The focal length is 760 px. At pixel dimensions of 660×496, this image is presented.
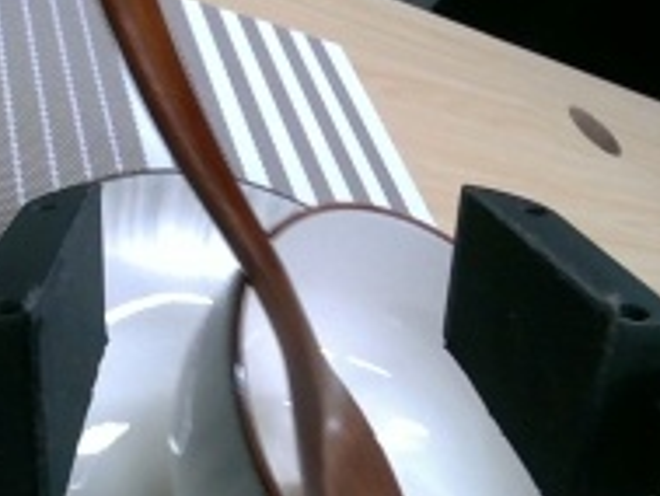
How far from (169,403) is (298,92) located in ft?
0.655

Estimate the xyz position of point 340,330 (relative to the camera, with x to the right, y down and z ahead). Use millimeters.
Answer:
(2, 22, 209)

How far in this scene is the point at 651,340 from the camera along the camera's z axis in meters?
0.076

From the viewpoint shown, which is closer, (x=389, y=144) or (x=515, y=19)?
(x=389, y=144)

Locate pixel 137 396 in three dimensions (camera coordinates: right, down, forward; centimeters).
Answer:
(-5.3, 4.1, 20.6)

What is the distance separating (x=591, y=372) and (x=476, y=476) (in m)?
0.146

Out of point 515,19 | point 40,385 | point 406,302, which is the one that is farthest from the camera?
point 515,19

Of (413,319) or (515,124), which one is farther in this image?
(515,124)

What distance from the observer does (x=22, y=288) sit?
0.070m

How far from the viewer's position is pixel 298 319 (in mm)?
159

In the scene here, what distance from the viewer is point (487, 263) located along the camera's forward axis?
0.329 feet

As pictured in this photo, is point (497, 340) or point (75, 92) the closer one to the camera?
point (497, 340)

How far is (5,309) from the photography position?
0.223 feet

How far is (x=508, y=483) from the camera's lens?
211mm

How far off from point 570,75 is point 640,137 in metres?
0.073

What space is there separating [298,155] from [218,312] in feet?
0.634

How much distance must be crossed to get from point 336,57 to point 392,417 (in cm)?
24.9

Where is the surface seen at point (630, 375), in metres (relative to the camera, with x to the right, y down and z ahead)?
(0.028, 0.012, 0.077)

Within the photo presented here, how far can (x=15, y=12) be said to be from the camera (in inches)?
10.98

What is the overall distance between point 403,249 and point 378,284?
0.011 metres

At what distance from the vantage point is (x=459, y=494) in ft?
0.709

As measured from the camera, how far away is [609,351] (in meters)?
0.077

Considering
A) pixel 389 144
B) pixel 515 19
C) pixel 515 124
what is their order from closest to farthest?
pixel 389 144
pixel 515 124
pixel 515 19
